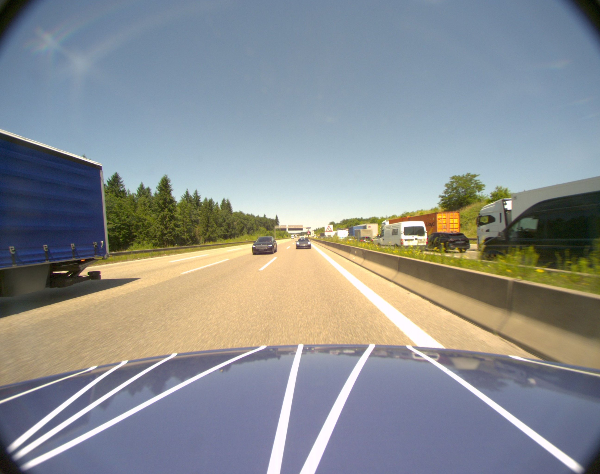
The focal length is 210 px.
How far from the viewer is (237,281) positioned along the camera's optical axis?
321 inches

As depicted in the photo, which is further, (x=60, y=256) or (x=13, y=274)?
(x=60, y=256)

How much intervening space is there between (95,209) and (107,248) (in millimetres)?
1263

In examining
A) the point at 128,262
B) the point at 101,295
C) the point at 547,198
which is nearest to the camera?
the point at 101,295

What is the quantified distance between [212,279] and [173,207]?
7693 centimetres

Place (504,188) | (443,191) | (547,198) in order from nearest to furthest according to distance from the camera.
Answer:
(547,198) → (504,188) → (443,191)

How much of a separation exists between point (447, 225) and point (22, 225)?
2774 centimetres

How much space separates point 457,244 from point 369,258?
10117 mm

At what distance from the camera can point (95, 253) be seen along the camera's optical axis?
21.0 feet

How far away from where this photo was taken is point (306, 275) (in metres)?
8.80

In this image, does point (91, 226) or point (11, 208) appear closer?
point (11, 208)

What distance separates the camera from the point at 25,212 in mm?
4816

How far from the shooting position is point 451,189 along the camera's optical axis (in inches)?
1748

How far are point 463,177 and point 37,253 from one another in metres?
56.7

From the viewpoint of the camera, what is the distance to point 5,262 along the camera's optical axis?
4.45 m

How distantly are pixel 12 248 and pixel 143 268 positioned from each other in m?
8.78

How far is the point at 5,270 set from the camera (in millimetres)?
4457

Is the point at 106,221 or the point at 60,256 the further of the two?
the point at 106,221

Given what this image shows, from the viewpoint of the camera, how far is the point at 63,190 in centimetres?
562

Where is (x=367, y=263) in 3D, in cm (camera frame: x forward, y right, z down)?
(956, 299, 111)

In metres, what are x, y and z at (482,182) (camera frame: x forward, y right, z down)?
(41.92, 36.14, -11.38)

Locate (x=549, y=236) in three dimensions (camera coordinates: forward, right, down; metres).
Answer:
(5.76, 6.80, -0.07)

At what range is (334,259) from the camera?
13.8 meters
